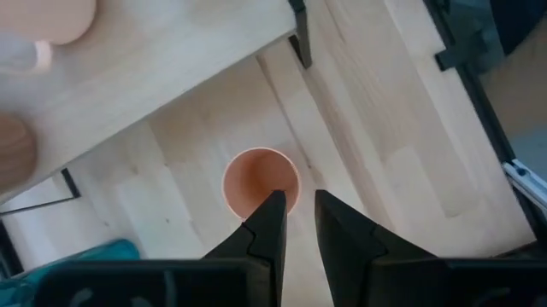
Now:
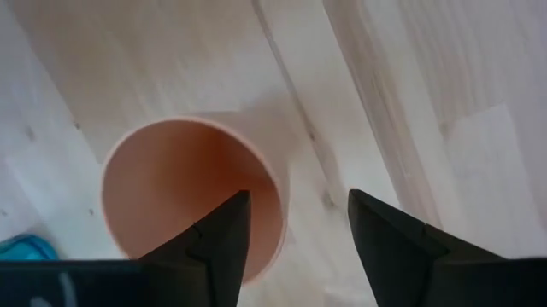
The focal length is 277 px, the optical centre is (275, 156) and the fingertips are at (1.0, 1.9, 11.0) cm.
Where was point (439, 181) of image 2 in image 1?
[384, 191]
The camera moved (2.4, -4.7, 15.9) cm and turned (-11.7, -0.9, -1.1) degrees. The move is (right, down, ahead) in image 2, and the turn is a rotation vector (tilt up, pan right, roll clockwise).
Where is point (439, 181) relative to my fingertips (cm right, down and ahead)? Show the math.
Same point in image 1: (384, 191)
Lens distortion: small
Without the rotation = (384, 191) rotated by (11.7, 0.9, 1.1) degrees = (388, 136)
Disparity in x = 388 - 439 = -51 px
Pixels from centre = 388 - 275 = 113 px
Depth = (focal length * move right - pixels from centre * move ahead) / disparity = (277 * 2.4 - 113 * 15.9) / (-51) = (664.8 - 1796.7) / (-51) = -1131.9 / (-51) = 22.2 cm
Right of the camera = (x - centre x) * depth / focal length = (439 - 275) * 22.2 / 277 = 13.1 cm
Down from the camera = (y - centre y) * depth / focal length = (181 - 156) * 22.2 / 277 = 2.0 cm
From the fingertips = (right, down, depth) - fingertips = (13.1, 2.0, 22.2) - (1.0, 1.9, 11.0) = (12.1, 0.1, 11.2) cm
Between the fingers? no
